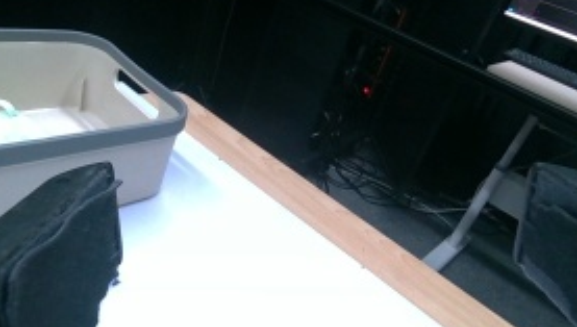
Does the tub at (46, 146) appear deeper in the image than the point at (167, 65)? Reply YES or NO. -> NO
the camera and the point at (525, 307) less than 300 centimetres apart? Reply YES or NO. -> YES
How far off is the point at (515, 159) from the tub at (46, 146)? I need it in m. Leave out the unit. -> 1.596
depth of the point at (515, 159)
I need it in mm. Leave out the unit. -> 1582
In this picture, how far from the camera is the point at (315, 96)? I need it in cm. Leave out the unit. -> 167.3
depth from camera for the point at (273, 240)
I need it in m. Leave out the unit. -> 0.430
